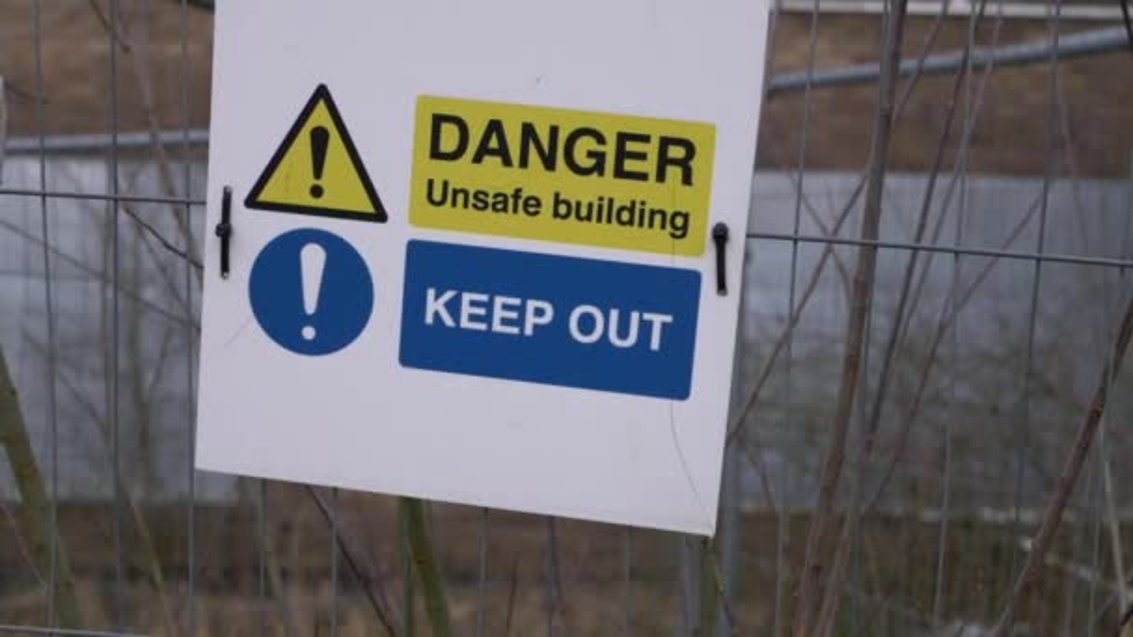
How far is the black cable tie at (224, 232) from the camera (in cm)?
205.7
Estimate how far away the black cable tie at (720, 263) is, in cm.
195.8
